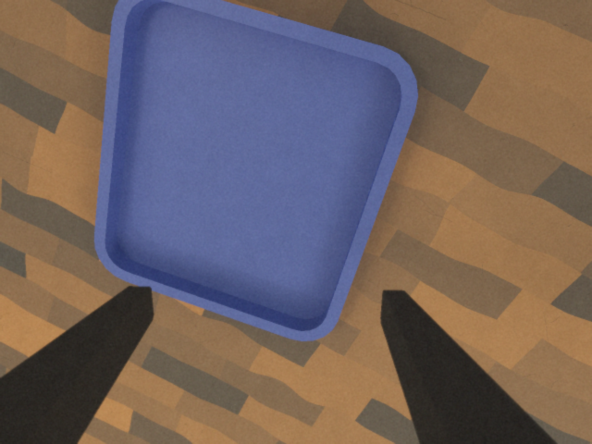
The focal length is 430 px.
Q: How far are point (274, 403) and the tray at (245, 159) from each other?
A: 17.9 cm
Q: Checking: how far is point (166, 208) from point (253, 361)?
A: 12.1 cm
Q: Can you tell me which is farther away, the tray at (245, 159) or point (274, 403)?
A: point (274, 403)
